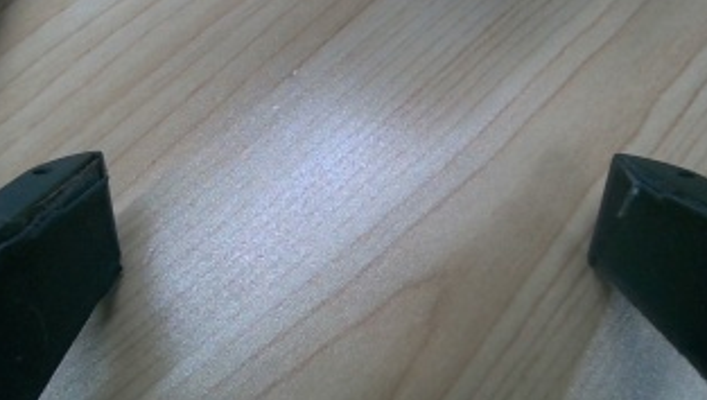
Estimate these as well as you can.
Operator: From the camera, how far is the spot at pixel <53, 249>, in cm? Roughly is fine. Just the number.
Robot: 7
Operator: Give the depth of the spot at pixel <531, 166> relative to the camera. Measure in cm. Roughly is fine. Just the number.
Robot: 11
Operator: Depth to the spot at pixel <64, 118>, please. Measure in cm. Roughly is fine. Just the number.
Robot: 10
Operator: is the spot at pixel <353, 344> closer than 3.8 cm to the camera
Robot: no
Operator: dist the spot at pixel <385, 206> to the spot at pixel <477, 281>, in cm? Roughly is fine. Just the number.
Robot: 2
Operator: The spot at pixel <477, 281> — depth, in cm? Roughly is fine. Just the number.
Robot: 10
